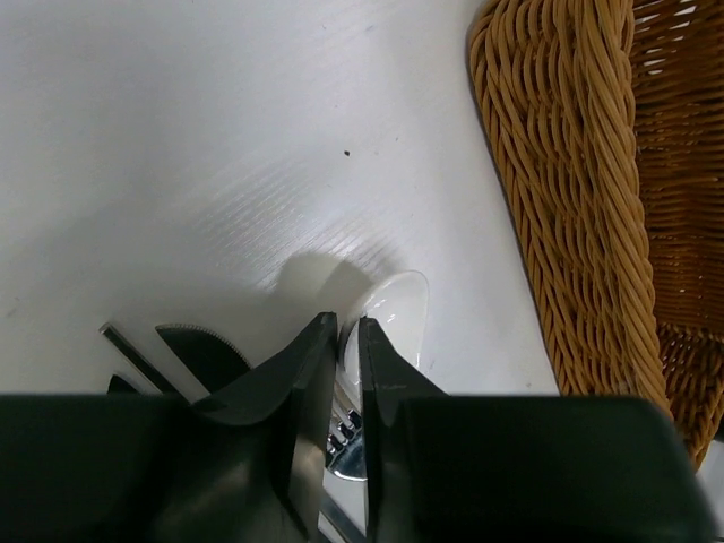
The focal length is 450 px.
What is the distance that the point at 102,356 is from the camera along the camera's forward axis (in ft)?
0.374

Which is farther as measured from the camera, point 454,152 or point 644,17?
point 644,17

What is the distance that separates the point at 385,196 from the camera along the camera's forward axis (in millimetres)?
166

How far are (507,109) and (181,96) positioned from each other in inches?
4.83

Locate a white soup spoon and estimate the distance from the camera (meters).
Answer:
(398,311), 0.166 meters

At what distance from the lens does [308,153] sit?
0.143 m

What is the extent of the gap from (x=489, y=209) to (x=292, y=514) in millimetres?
164

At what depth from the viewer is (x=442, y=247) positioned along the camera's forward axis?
7.46 inches

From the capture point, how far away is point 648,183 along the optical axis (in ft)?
0.900

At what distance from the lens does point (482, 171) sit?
0.654ft

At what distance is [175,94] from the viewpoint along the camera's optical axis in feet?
0.383

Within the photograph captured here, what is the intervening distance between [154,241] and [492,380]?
0.175 m

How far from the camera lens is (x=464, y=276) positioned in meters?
0.201

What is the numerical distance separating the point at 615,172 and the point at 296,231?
4.32 inches

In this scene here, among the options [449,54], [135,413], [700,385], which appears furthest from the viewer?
[700,385]

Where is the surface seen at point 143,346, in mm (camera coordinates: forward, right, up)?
(120, -59, -19)

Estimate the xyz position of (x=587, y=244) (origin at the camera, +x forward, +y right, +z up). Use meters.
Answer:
(0.186, 0.095, 0.013)

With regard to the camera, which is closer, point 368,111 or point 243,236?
point 243,236
